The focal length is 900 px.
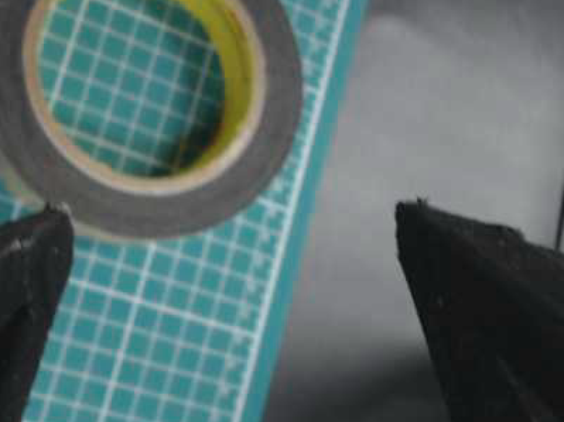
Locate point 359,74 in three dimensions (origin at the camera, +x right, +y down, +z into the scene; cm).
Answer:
(3.2, -5.7, 37.3)

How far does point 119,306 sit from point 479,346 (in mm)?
202

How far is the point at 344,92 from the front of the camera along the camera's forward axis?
0.369 m

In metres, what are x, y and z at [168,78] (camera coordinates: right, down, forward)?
(-0.042, -0.049, 0.332)

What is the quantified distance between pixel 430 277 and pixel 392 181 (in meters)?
0.232

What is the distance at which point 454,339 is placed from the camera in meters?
0.142

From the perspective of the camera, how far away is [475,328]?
136 mm

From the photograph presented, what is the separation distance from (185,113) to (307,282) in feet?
0.271

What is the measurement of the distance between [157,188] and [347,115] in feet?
0.335

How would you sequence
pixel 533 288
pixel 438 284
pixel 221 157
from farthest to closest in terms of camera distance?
1. pixel 221 157
2. pixel 438 284
3. pixel 533 288

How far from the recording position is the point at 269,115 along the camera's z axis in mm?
319

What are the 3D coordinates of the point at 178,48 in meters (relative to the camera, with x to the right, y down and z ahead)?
(-0.039, -0.061, 0.335)

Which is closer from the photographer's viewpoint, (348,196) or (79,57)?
(79,57)

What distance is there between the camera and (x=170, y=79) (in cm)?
33.2

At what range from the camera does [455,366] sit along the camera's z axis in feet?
0.457

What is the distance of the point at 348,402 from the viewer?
36.3cm

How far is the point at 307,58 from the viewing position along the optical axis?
358 mm

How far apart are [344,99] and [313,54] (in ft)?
0.077

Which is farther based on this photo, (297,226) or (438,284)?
(297,226)

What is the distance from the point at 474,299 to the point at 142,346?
214 mm

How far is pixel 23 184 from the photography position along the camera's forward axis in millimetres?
283

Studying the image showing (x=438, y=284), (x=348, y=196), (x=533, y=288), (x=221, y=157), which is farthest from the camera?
(x=348, y=196)
